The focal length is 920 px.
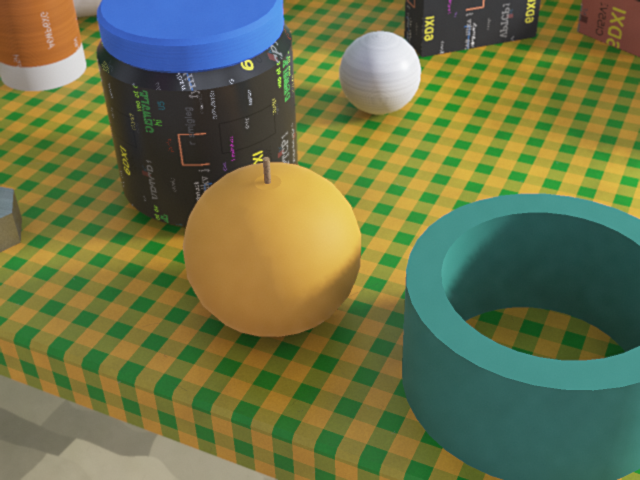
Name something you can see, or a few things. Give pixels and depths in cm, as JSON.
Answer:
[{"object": "ball", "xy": [379, 73], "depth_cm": 46.2}]

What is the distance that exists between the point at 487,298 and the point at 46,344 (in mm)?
175

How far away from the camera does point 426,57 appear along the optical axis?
54.1cm

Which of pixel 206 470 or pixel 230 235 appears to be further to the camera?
pixel 206 470

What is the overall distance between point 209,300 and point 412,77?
0.191 metres

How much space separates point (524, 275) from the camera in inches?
14.20

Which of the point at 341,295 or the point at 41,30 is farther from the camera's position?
the point at 41,30

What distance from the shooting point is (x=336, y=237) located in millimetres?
331

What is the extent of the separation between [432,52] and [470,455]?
0.296 m

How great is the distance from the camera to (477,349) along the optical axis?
0.941 ft

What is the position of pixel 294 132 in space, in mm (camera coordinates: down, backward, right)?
(-49, -420, -12)

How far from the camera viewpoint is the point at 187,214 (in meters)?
0.405

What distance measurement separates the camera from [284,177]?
1.107 feet

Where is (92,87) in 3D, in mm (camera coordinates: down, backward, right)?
(-87, -523, -130)

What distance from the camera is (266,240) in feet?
1.053

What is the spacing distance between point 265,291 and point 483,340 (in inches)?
3.14

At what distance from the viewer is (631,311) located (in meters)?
0.340

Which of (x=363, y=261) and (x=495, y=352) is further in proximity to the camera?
(x=363, y=261)
